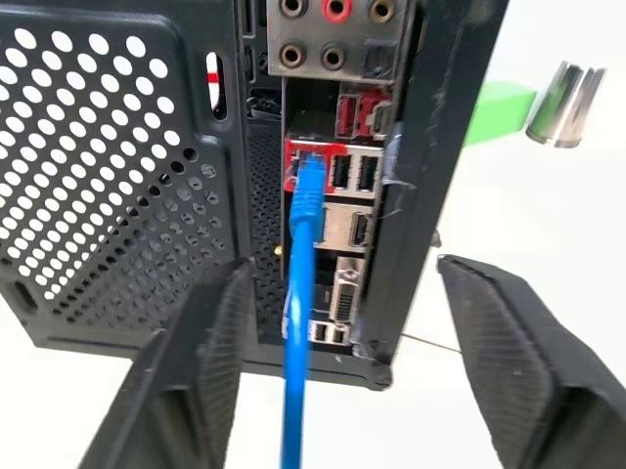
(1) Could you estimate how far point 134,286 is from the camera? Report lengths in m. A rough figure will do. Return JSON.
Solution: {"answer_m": 0.17}
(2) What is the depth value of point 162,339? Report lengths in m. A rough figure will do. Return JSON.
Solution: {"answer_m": 0.07}
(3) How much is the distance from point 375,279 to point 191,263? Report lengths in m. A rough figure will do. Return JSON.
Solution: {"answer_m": 0.07}
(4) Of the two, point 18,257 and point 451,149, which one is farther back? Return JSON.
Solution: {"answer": "point 18,257"}
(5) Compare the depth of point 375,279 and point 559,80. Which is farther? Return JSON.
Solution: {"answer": "point 559,80"}
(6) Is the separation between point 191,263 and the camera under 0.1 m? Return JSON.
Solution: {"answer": false}
